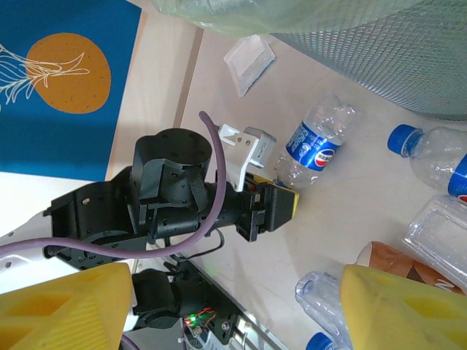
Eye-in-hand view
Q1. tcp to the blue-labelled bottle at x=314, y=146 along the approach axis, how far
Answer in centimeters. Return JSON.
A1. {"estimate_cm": 25}

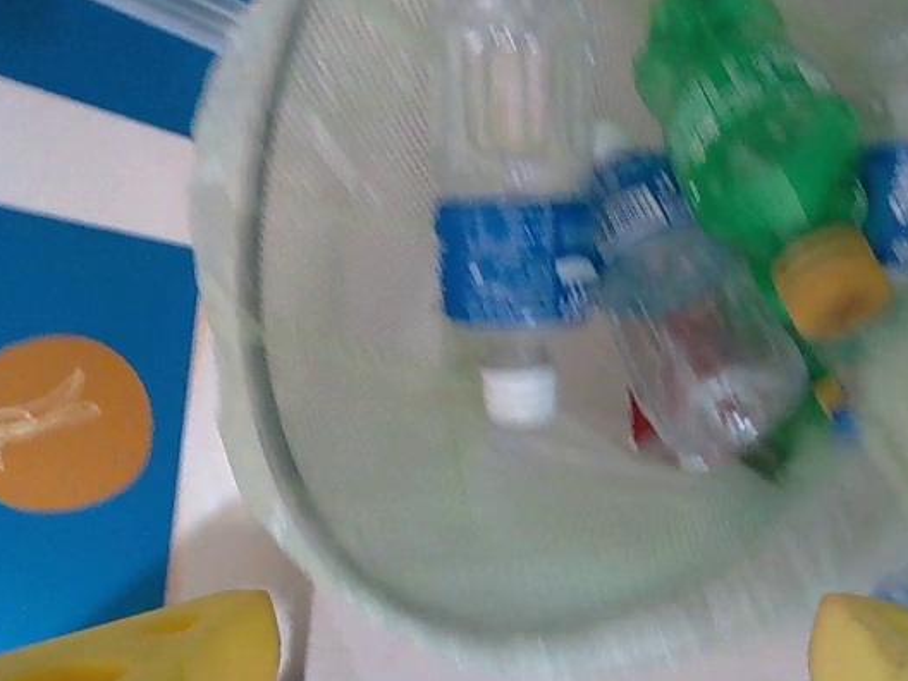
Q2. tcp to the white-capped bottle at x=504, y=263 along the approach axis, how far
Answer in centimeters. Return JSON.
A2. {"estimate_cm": 17}

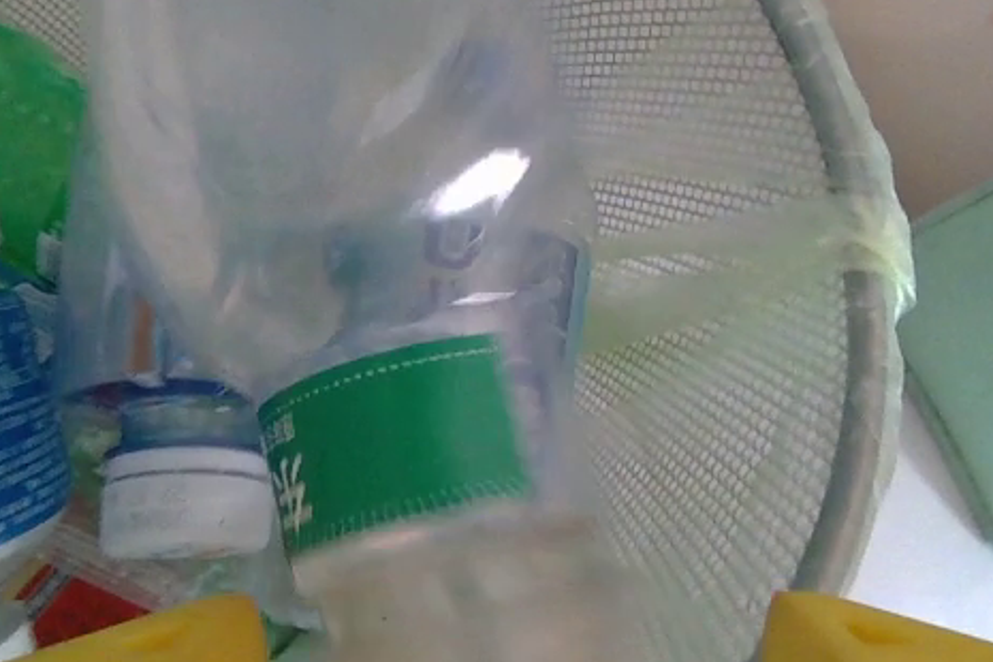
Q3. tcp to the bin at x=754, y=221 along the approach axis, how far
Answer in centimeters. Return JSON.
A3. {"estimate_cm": 12}

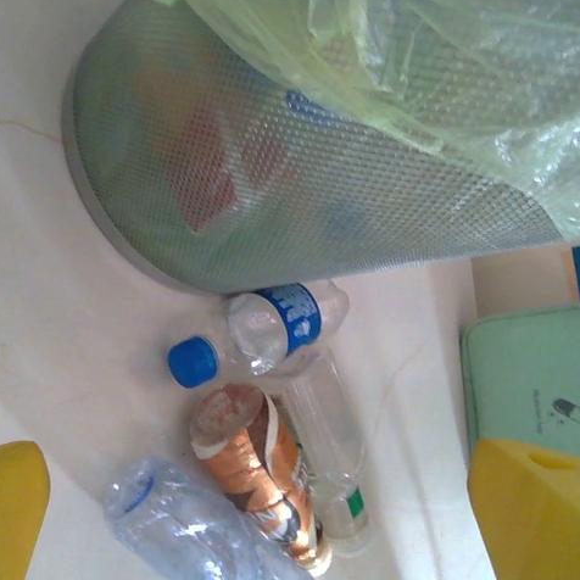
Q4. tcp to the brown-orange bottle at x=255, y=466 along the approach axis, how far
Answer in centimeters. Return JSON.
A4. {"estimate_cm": 15}

